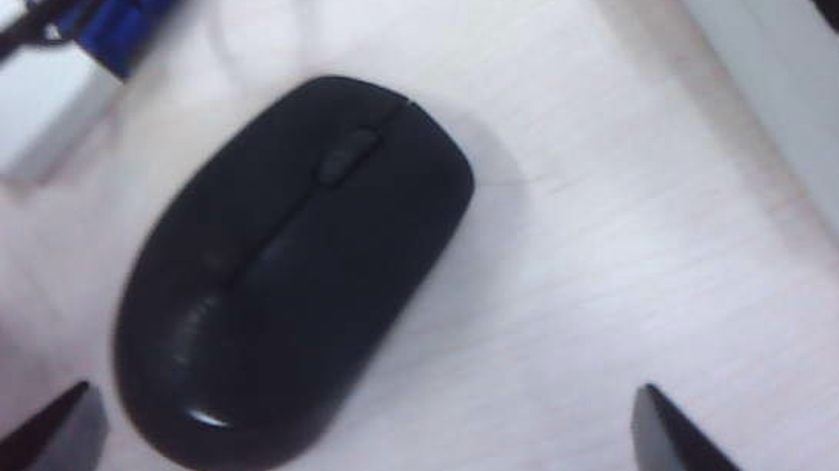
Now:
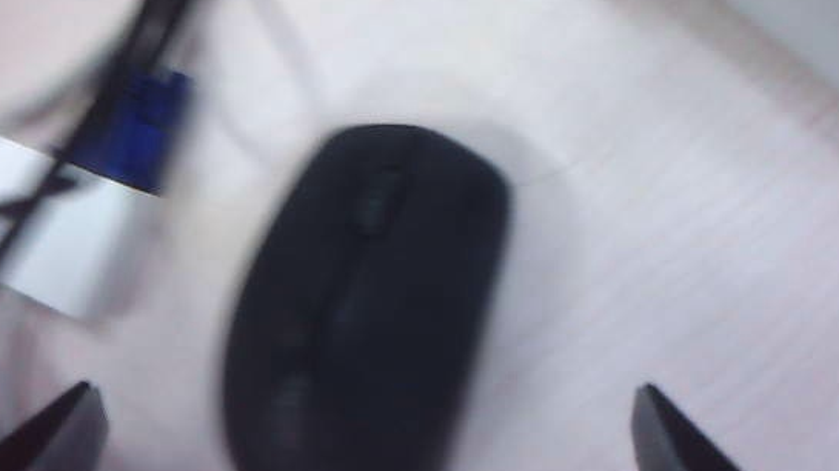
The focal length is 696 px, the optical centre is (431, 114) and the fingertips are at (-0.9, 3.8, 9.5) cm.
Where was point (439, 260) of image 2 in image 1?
[386, 230]
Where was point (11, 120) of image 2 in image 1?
out of view
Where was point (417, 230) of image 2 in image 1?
[374, 195]
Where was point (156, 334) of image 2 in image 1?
[75, 215]
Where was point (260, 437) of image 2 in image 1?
[153, 348]
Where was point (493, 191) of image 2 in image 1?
[459, 182]
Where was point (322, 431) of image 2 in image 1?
[216, 361]
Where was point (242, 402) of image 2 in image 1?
[145, 308]
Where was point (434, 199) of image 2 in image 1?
[400, 171]
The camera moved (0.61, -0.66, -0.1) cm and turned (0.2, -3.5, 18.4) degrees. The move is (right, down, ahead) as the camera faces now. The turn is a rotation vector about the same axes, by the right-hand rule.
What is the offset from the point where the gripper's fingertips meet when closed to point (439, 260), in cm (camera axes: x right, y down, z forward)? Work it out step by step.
Same point in image 1: (386, 230)
Lens distortion: small
With the camera's turn undone = (386, 230) rotated by (-0.2, 3.5, -18.4) degrees = (467, 234)
Shift in x = 467 - 439 = 28 px
Pixels from centre = 467 - 431 = 36 px
Depth = (focal length * move right - pixels from centre * move ahead) / shift = (696 * 0.61 - 36 * (-0.1)) / 28 = (424.56 - (-3.6)) / 28 = 428.16 / 28 = 15.3 cm
Right of the camera = (x - centre x) * depth / focal length = (439 - 431) * 15.3 / 696 = 0.2 cm
Down from the camera = (y - centre y) * depth / focal length = (260 - 114) * 15.3 / 696 = 3.2 cm
From the fingertips = (right, down, depth) - fingertips = (0.2, 3.2, 15.3) - (-0.9, 3.8, 9.5) = (1.1, -0.6, 5.8) cm
Would the fingertips close on that exact spot? no
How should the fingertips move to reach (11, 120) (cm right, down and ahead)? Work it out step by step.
Same point in image 1: out of view, so can't triangulate
Estimated depth ≈ 23.3 cm
Right of the camera ≈ -13.9 cm
Down from the camera ≈ 0.2 cm
From the fingertips = (right, down, depth) - fingertips = (-13.9, 0.2, 23.3) - (-0.9, 3.8, 9.5) = (-13.0, -3.6, 13.8) cm
Would the fingertips close on that exact spot? no
